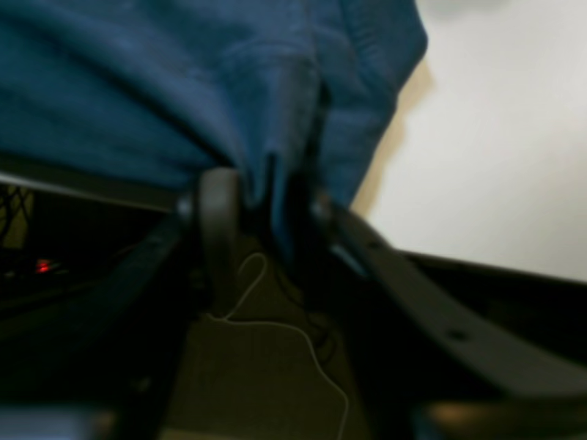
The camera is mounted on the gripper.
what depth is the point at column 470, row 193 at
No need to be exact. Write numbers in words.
six inches
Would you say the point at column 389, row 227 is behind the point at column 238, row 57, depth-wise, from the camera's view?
yes
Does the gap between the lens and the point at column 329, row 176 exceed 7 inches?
no
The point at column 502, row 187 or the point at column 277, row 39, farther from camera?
the point at column 502, row 187
